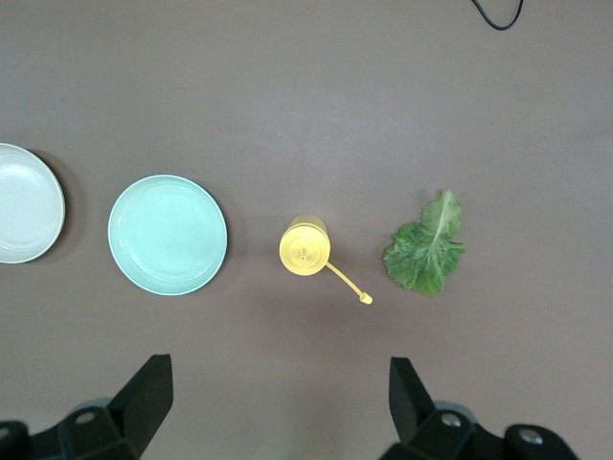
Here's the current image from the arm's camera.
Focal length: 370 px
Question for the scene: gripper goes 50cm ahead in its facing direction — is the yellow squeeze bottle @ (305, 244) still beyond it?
No
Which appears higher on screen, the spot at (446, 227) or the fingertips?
The spot at (446, 227)
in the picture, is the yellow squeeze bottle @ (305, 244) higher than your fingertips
Yes
